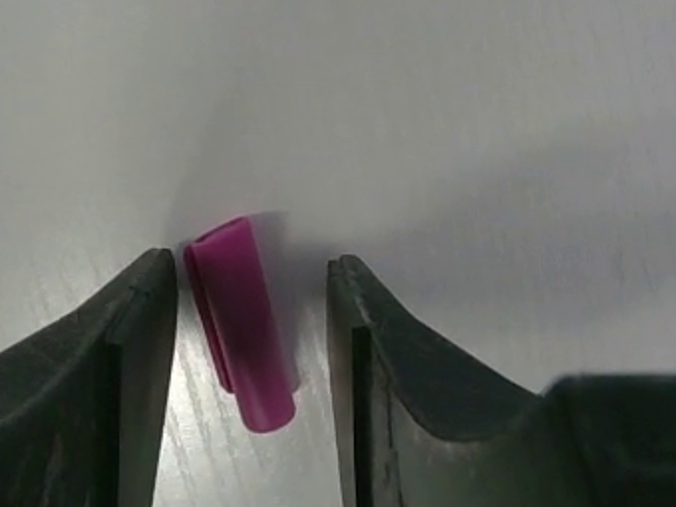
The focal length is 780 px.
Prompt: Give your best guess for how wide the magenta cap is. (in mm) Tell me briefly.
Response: Close to 14 millimetres.

